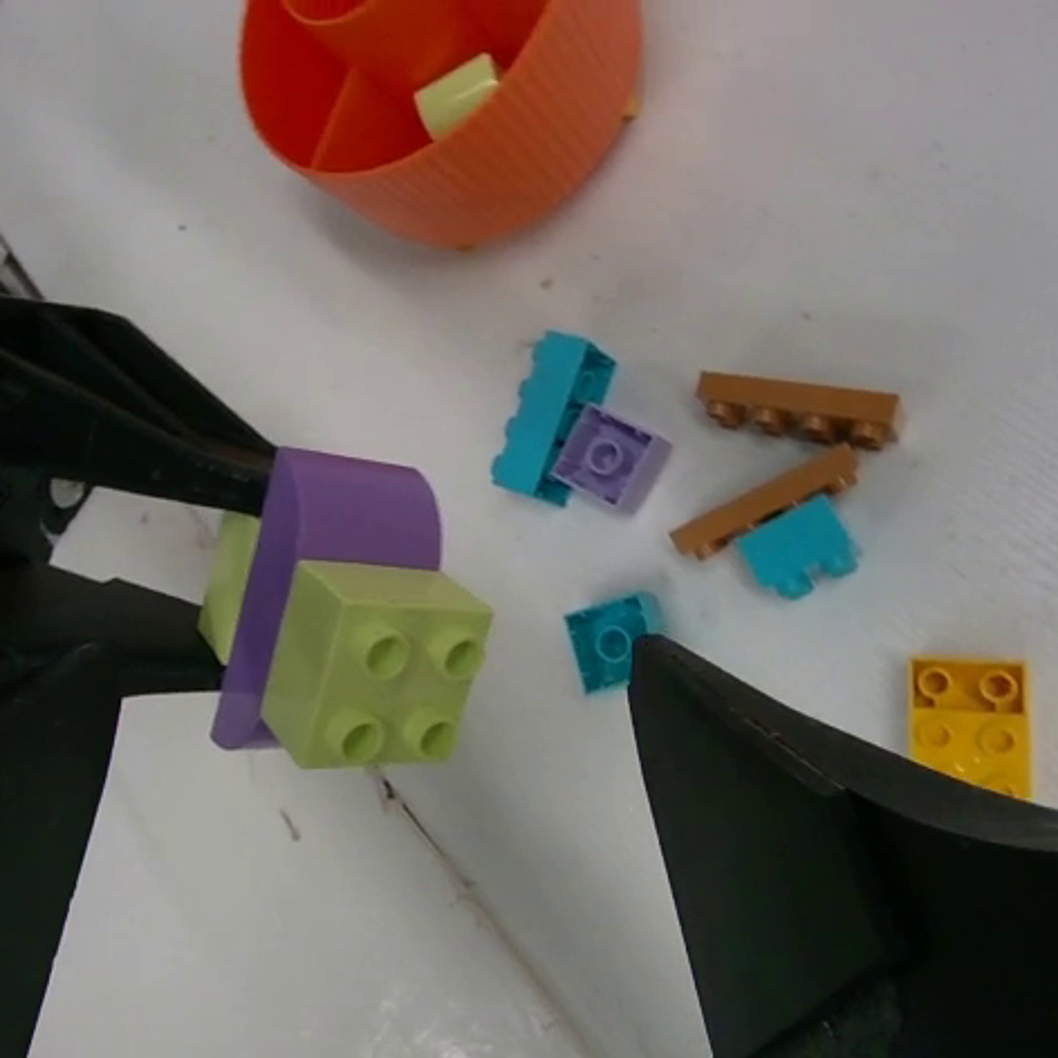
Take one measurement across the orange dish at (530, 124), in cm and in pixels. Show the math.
True size ≈ 14.5 cm
Edge pixels: (254, 123), (622, 123)
Apparent size = 622 - 254 = 368 px
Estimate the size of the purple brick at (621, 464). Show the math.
True size ≈ 3.6 cm
Edge pixels: (568, 438), (654, 481)
Apparent size = √((654 - 568)² + (481 - 438)²) = 96 px
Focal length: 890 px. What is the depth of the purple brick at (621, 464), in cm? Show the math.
Distance = focal length × true size / apparent size = 890 × 3.6 / 96 = 33.4 cm
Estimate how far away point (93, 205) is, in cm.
56.0
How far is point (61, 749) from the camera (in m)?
0.126
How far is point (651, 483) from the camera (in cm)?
34.3
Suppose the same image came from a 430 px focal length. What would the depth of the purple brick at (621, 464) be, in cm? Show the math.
Distance = focal length × true size / apparent size = 430 × 3.6 / 96 = 16.1 cm
